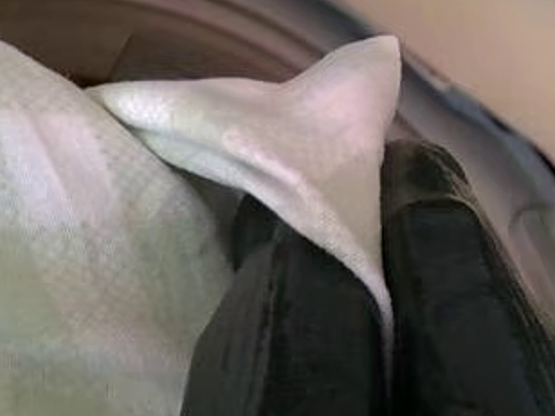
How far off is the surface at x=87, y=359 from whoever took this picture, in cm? Around 7.7 centimetres.
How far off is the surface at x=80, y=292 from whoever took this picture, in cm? Around 7.9 centimetres.
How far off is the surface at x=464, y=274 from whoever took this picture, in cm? Around 6.2 centimetres.
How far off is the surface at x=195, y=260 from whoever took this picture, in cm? Around 8.0 centimetres.
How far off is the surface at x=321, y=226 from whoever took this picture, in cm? Around 6.8 centimetres.
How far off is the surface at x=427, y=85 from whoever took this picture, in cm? Around 38.2 centimetres.
